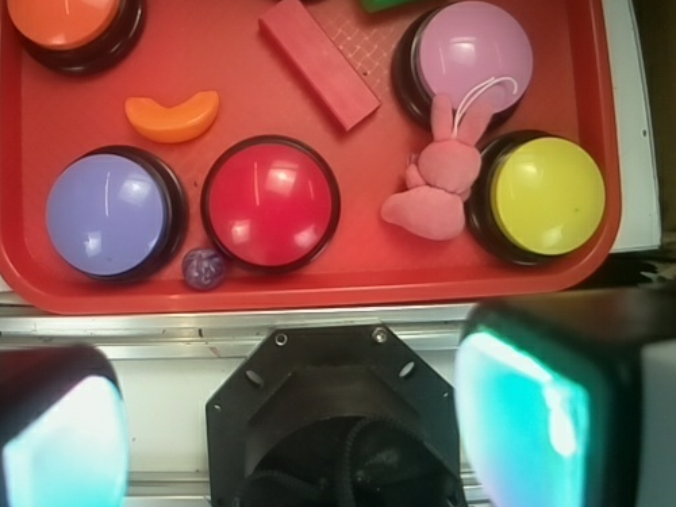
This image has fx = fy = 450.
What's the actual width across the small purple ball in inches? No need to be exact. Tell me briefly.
About 1 inch, judging by the image.
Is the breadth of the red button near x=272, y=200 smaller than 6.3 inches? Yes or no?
Yes.
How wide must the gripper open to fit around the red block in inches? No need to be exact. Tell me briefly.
1 inch wide.
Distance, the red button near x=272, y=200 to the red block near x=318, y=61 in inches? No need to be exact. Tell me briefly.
Around 4 inches.
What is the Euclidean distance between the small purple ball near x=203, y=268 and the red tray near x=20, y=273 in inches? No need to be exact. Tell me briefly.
~5 inches
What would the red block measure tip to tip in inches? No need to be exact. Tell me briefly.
around 4 inches
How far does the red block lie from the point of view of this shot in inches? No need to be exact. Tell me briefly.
The red block sits about 11 inches away.
